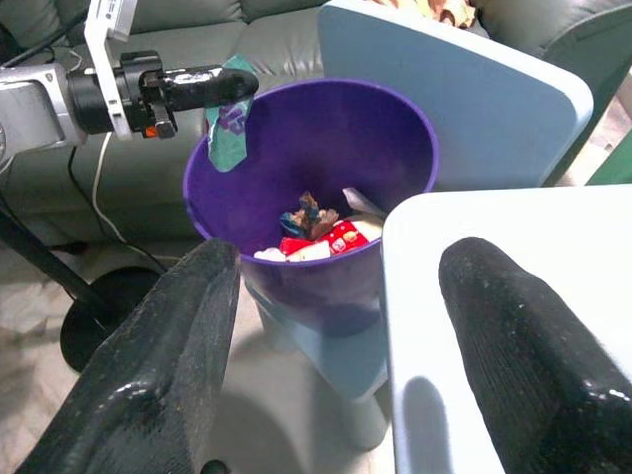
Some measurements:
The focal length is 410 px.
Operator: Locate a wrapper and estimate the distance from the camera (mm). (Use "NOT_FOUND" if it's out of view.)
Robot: column 226, row 131, 364 millimetres
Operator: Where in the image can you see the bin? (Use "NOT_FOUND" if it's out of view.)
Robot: column 325, row 189
